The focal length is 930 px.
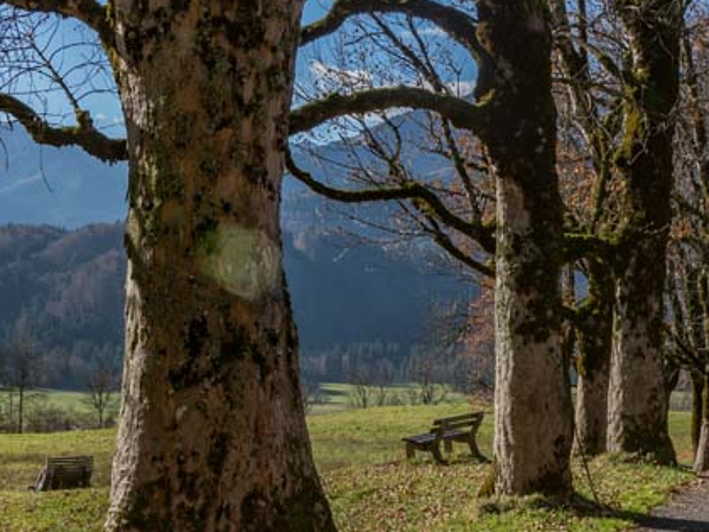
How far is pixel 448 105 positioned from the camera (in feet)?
33.9

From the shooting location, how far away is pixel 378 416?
5427cm

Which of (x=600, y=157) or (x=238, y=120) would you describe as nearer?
(x=238, y=120)

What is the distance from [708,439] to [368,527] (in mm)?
10325

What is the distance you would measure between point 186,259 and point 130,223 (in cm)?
45

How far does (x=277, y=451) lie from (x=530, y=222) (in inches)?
226

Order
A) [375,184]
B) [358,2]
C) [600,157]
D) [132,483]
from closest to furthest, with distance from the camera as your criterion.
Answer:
[132,483], [358,2], [375,184], [600,157]

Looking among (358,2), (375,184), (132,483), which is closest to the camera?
(132,483)

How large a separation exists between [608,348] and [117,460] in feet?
47.7

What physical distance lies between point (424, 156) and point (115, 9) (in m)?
12.1

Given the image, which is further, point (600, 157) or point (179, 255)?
point (600, 157)

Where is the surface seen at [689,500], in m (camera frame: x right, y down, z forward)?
(4.54, 3.21, 12.68)

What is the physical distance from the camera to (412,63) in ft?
47.6

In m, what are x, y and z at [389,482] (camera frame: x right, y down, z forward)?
(0.67, 4.26, 18.07)

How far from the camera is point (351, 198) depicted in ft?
39.7

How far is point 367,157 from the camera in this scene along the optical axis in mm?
15912

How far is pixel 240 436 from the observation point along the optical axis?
5.99 m

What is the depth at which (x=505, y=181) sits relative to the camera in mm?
11043

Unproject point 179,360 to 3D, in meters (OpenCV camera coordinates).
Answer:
(-1.12, 0.61, 5.91)

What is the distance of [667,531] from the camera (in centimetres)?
1058

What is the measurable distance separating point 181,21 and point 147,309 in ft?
6.06

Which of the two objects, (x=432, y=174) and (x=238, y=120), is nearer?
(x=238, y=120)

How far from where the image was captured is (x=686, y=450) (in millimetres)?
36883
